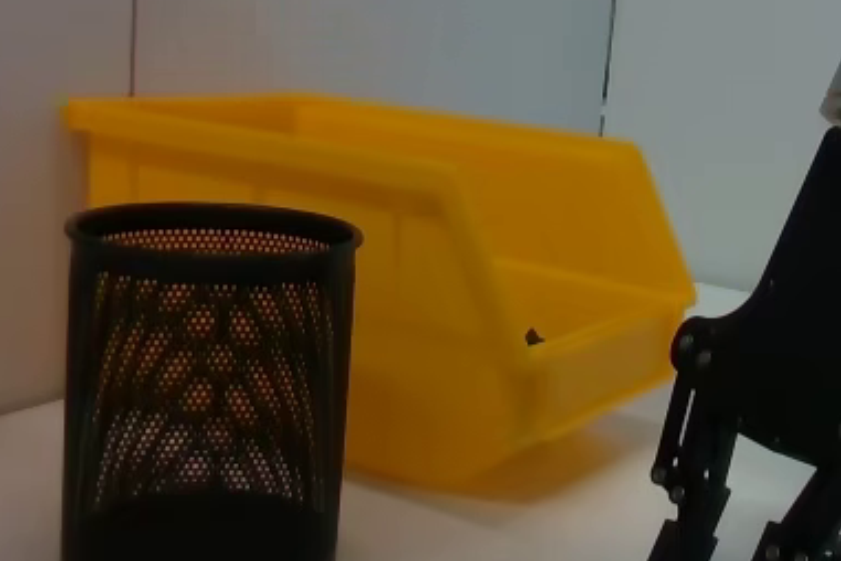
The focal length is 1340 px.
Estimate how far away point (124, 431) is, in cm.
37.2
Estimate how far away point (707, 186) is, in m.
0.897
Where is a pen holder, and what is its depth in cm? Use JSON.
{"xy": [208, 310], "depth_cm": 36.1}
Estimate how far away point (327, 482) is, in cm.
40.2
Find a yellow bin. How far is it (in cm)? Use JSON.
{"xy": [508, 233], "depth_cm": 59.3}
